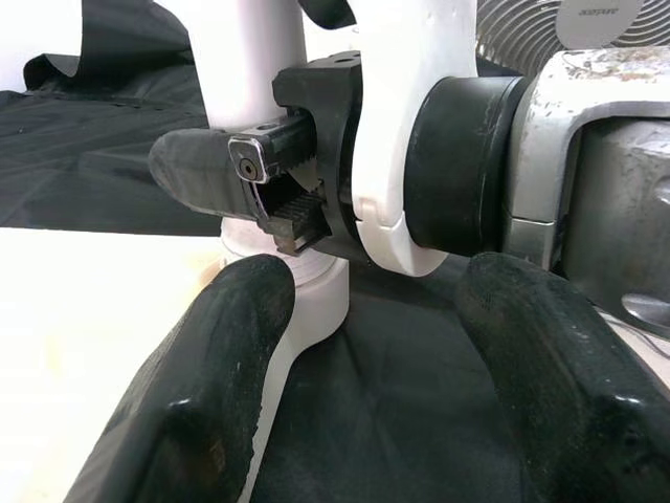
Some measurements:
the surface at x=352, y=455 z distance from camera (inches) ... 5.5
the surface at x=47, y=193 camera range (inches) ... 10.9
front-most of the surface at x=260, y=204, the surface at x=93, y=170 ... surface at x=260, y=204
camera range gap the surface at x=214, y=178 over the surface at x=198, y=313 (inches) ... 2.1
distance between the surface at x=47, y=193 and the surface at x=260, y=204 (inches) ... 9.4
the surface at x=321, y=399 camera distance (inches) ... 6.1
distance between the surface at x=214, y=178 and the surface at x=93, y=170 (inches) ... 9.0
